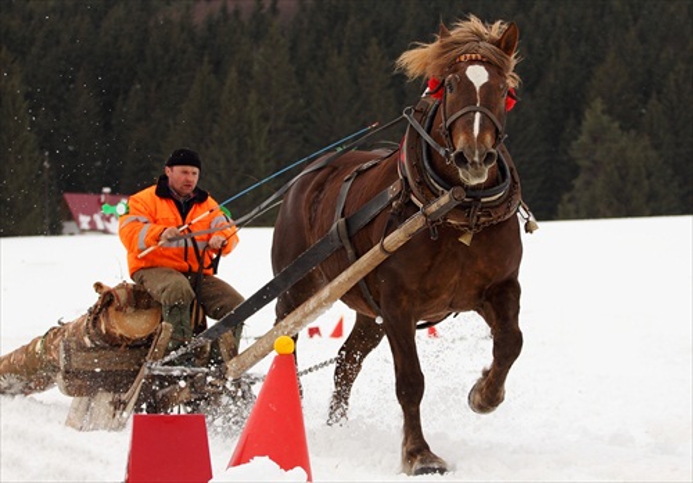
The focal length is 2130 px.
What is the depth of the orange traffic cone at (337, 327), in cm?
2134.2
